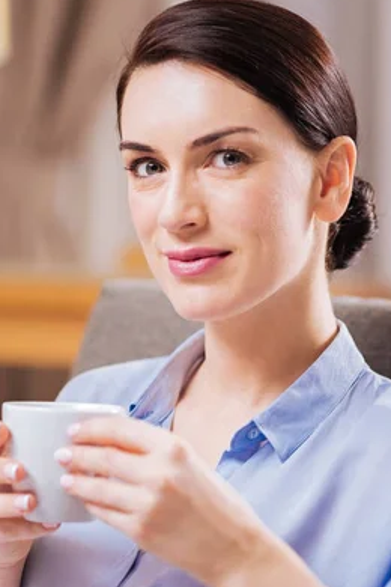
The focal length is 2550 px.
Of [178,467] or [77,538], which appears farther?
[77,538]

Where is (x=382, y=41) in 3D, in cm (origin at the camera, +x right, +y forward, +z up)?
(47, 639, 63)

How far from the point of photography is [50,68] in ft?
22.9

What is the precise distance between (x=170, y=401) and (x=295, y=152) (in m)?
0.36

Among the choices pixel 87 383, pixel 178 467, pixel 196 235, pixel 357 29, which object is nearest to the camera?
pixel 178 467

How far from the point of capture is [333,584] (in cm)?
187

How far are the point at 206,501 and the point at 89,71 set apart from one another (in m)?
5.30

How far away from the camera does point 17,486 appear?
182 cm

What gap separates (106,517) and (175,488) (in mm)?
85

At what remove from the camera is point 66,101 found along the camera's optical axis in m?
6.96

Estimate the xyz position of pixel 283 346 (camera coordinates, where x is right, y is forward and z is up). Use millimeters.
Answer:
(73, 2115, -44)

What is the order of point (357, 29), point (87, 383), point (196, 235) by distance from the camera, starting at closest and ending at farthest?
point (196, 235)
point (87, 383)
point (357, 29)

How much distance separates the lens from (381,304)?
8.15 ft

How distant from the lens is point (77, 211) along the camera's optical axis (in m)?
7.10

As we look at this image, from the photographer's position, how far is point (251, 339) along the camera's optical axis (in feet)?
6.93

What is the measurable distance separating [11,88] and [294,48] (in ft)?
16.5

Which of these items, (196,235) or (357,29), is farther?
(357,29)

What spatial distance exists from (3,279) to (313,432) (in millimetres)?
3750

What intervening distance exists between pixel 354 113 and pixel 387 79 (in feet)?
13.9

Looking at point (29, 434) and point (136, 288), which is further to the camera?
point (136, 288)

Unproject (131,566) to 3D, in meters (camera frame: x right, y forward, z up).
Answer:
(-0.05, 2.07, -0.22)

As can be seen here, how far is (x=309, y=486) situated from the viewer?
1.96 metres

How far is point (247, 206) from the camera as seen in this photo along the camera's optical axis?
1945mm
